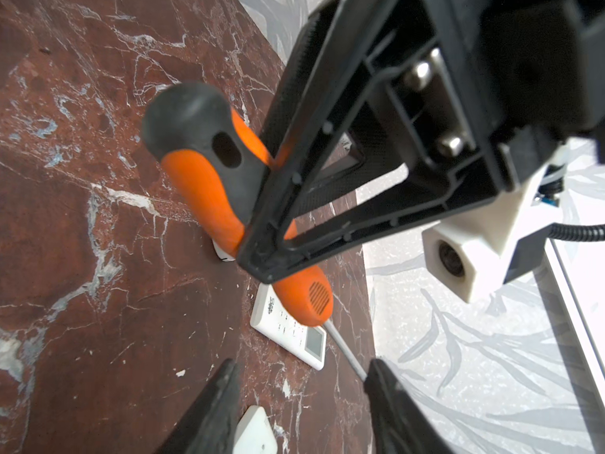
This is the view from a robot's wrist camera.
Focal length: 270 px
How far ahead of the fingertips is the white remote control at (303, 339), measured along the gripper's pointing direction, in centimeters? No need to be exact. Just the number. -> 19
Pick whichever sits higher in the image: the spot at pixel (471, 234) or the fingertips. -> The spot at pixel (471, 234)
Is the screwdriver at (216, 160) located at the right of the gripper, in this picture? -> No
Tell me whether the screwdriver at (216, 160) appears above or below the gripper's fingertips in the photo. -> Above
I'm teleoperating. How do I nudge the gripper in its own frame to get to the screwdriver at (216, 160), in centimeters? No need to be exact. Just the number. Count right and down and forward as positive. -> -2, -7, 1
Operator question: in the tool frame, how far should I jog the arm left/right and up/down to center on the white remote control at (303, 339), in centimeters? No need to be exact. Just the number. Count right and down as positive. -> 1, 21
